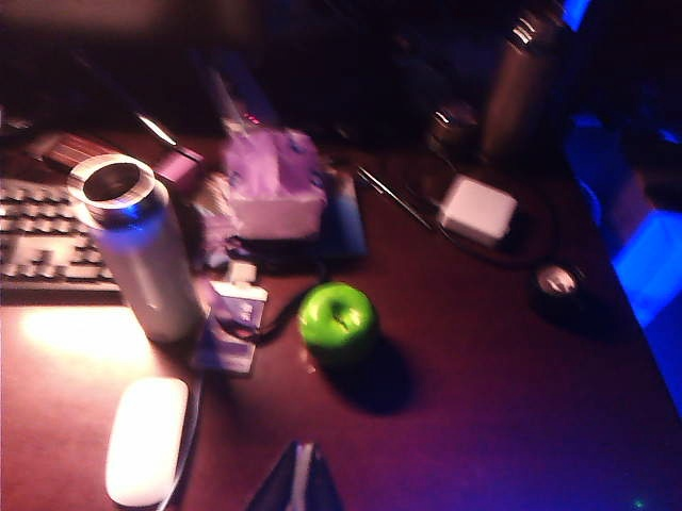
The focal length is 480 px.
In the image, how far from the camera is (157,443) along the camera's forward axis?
17.26 inches

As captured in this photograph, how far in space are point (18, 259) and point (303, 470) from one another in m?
0.580

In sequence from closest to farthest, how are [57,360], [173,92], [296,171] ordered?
[57,360], [296,171], [173,92]

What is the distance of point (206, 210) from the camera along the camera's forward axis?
0.627 m

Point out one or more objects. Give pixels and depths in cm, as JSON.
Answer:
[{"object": "cap", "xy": [564, 292], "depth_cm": 53.7}, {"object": "green apple", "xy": [337, 316], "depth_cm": 47.3}]

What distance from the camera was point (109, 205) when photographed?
1.212 feet

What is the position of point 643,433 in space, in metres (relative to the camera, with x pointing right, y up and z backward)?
(0.293, -0.177, -0.486)

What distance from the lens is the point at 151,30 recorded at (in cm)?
61.1

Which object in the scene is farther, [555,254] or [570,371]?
[555,254]

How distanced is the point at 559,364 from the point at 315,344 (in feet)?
0.886

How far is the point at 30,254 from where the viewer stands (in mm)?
542

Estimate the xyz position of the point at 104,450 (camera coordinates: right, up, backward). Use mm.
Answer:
(-224, -178, -444)

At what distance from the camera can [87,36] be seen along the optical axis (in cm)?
62.5

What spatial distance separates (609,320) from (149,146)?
65.4 cm

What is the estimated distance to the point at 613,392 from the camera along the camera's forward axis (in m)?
0.511

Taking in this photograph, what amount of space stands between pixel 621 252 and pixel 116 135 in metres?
0.759

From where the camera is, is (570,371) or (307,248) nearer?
(570,371)

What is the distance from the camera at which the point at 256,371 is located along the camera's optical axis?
502 millimetres
